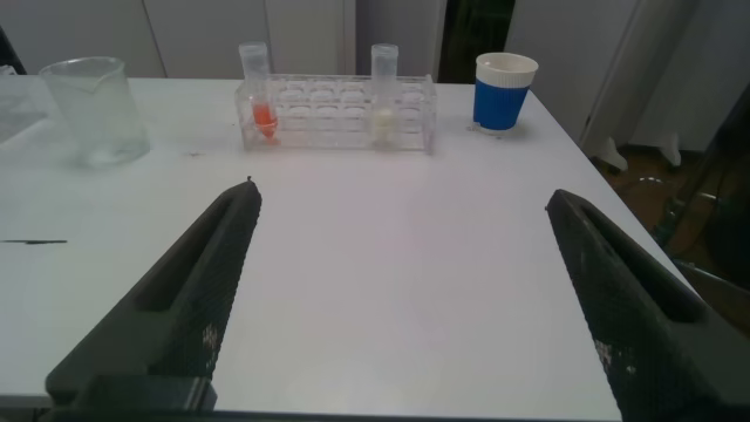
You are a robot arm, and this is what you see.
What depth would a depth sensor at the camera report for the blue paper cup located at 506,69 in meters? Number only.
0.509
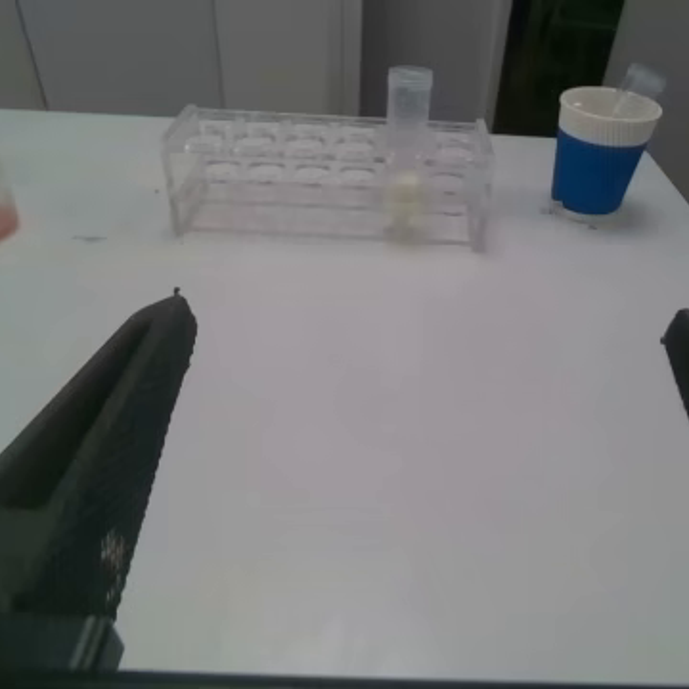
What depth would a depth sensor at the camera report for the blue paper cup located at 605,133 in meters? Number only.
0.466
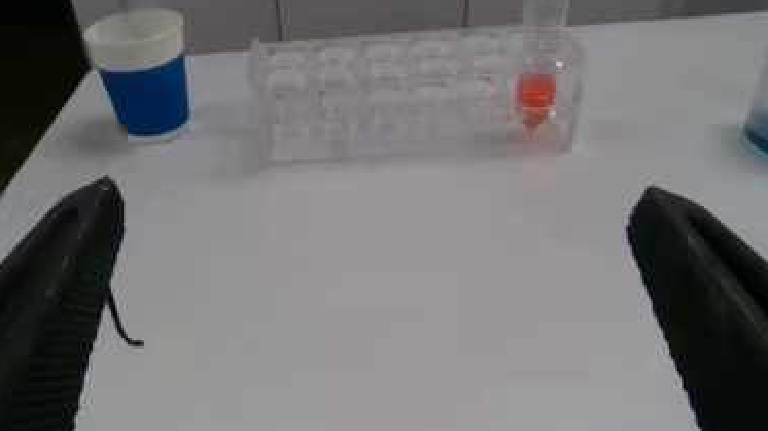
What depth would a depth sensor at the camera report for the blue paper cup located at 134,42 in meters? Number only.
0.549
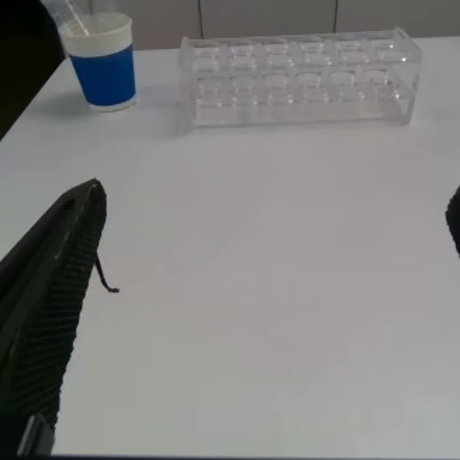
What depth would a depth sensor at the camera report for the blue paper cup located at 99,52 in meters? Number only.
0.476
